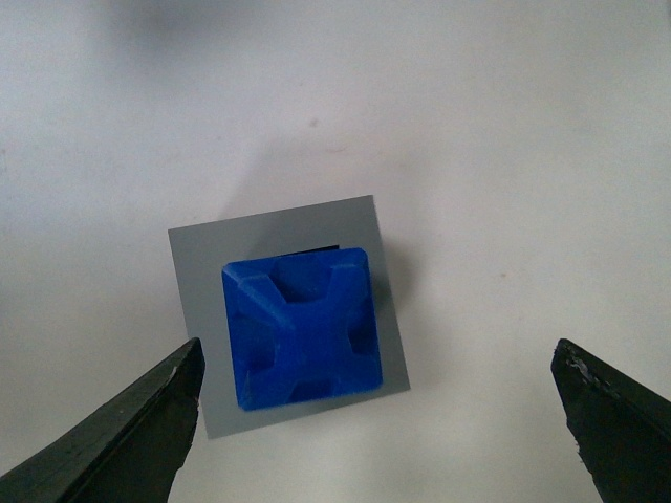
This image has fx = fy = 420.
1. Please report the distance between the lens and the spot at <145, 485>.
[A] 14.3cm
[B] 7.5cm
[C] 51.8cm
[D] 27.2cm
B
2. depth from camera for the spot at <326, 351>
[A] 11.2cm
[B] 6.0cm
A
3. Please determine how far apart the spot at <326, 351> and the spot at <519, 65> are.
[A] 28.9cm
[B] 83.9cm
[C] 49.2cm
A
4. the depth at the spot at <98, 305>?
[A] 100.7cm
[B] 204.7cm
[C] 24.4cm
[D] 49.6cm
C
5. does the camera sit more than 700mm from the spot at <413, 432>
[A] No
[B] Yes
A
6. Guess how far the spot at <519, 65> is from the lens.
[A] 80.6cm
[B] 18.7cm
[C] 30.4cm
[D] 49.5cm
C
